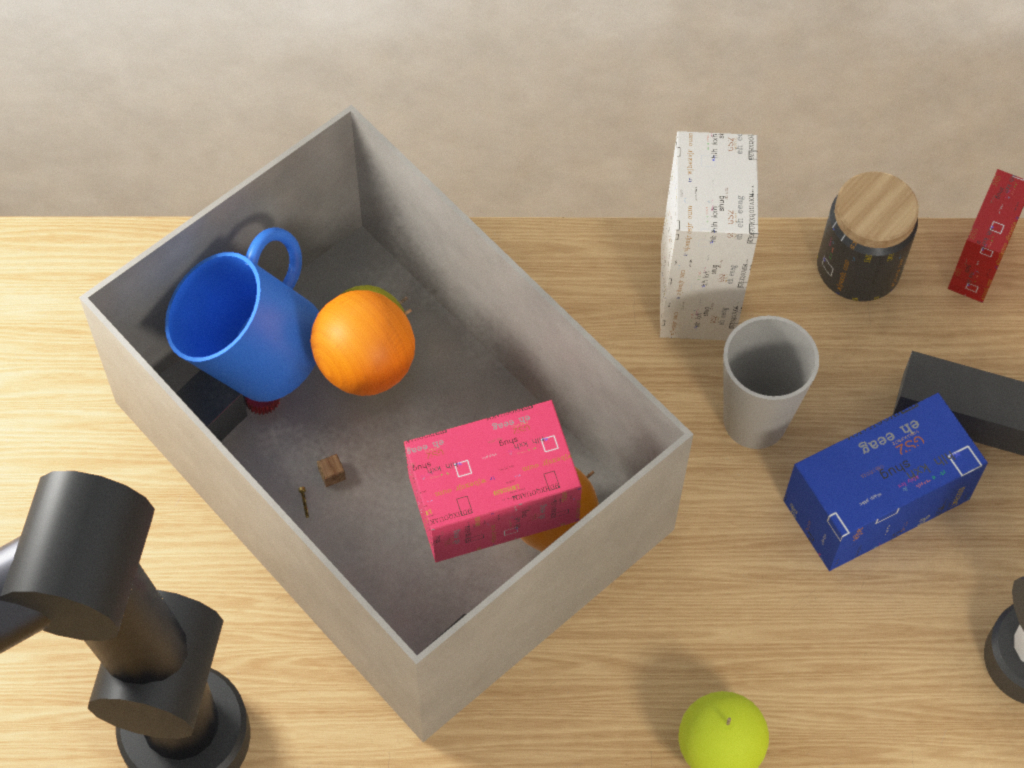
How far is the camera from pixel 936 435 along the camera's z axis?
1.587m

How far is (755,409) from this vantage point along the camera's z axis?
1.581 meters

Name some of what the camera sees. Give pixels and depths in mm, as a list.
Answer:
- cup [766, 371]: 1648 mm
- mug [227, 309]: 1630 mm

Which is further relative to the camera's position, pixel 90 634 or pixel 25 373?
pixel 25 373

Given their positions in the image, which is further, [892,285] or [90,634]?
[892,285]

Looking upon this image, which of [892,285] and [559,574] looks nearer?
[559,574]

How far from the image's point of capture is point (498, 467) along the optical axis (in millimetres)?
1476

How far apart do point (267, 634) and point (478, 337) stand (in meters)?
0.301

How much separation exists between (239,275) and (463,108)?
2.140ft

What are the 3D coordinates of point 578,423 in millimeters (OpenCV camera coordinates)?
(52, 31, 1632)

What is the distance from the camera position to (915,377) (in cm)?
164.5

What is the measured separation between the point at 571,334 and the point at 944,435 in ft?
0.998

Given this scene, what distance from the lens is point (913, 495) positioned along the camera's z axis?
1.564 meters

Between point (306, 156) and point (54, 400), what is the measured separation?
29.2 cm

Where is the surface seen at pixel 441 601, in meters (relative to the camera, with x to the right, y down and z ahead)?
(-0.054, 0.167, 1.591)

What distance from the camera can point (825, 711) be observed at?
5.106 ft

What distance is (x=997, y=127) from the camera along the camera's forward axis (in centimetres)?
223.9

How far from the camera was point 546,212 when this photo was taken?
238.6 cm
